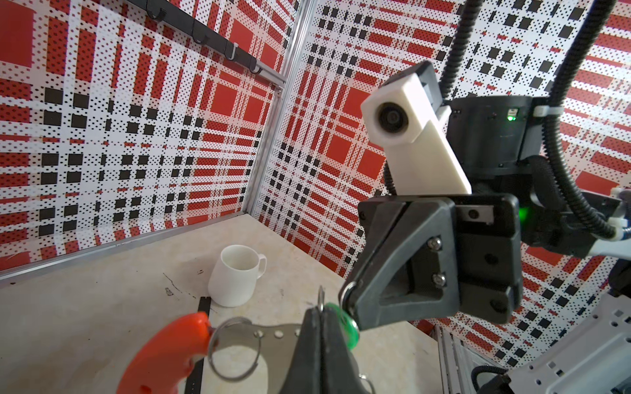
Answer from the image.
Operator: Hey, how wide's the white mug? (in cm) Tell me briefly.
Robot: Probably around 8.9 centimetres.
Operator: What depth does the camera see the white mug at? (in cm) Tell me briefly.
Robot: 43.2 centimetres or so.
